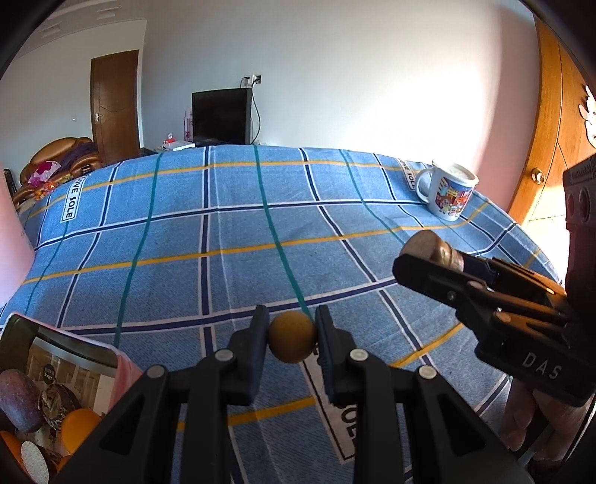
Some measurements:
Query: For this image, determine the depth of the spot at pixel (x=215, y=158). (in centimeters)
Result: Approximately 30.4 cm.
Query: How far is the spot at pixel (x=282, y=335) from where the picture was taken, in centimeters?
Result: Approximately 10.2 cm.
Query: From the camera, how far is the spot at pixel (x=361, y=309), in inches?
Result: Approximately 7.2 in.
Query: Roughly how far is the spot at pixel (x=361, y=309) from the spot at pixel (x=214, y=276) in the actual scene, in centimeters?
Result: Approximately 13.0 cm.
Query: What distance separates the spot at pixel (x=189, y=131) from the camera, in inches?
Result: Approximately 72.2 in.
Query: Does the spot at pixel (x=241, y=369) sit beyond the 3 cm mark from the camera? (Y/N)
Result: Y.
